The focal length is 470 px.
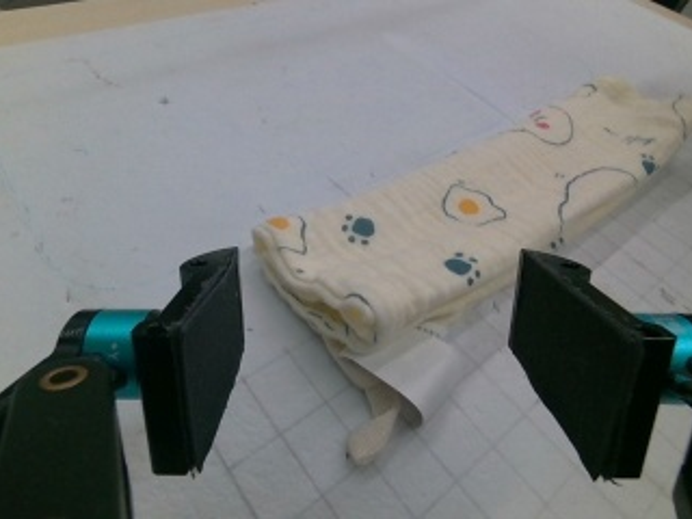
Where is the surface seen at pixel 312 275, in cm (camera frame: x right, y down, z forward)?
(-1.3, 0.6, 17.6)

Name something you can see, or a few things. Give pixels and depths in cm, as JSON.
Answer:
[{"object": "dangling tag", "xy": [409, 383], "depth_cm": 16.2}]

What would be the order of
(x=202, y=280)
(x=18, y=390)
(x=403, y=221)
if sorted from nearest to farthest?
(x=18, y=390), (x=202, y=280), (x=403, y=221)

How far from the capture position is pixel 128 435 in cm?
14.6

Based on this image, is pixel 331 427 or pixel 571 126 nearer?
pixel 331 427

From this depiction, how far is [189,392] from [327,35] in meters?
0.336

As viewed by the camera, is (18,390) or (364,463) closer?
(18,390)

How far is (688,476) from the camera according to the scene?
6.9 centimetres

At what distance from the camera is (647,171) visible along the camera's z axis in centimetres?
26.3

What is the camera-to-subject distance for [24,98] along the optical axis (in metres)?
0.247

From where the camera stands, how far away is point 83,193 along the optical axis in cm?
21.2

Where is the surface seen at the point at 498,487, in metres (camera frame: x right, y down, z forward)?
(0.051, 0.077, 0.159)

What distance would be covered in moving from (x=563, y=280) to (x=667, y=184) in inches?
10.25

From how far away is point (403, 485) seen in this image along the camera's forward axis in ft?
0.507

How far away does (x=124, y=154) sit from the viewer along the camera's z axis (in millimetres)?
233

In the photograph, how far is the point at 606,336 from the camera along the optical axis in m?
0.077

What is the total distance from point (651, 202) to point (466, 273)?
0.172 metres

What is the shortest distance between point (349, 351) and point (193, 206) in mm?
105
